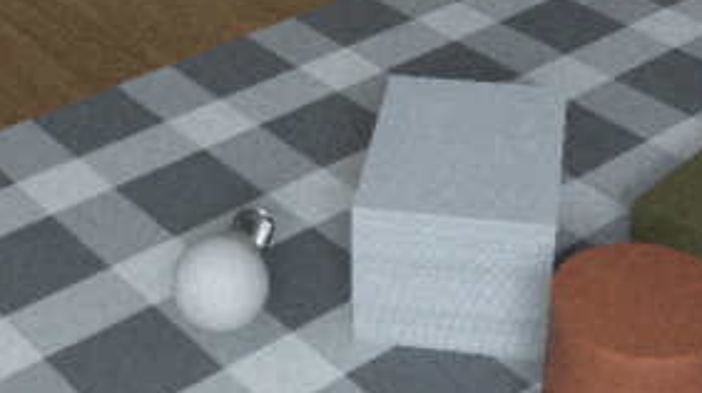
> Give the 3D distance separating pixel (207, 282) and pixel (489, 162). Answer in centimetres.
8 cm.
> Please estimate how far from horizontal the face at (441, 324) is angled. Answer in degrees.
90°.
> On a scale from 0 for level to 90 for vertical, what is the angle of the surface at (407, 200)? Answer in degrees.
1°.
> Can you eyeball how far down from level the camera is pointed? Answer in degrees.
35°.
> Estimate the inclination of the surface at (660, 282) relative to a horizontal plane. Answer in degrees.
0°.
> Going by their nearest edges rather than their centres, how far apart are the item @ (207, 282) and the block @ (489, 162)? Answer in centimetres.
2 cm.
